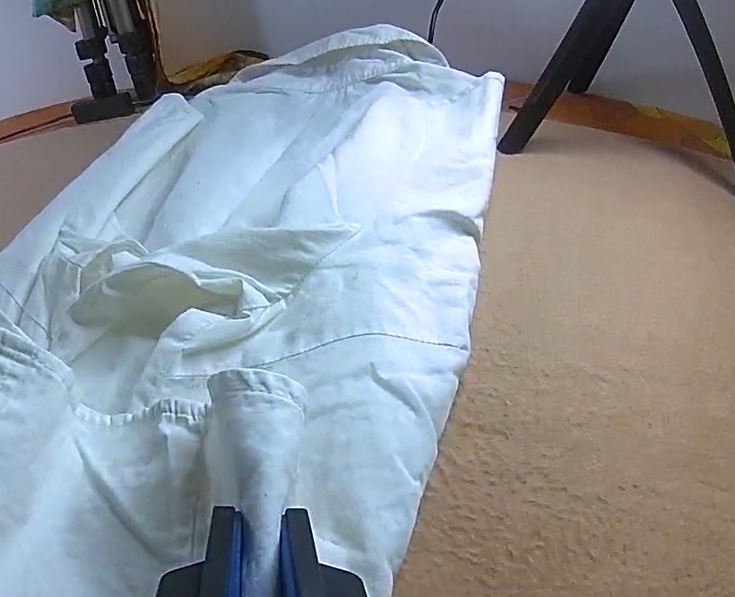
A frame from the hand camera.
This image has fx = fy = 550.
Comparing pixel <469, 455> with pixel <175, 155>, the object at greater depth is pixel <175, 155>.
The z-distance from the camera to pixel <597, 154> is 337 mm.
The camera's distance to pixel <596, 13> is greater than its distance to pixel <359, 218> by 44 mm.
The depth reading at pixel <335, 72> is 381 mm.
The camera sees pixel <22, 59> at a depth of 516 mm.
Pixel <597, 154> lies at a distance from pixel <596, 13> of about 94 mm.
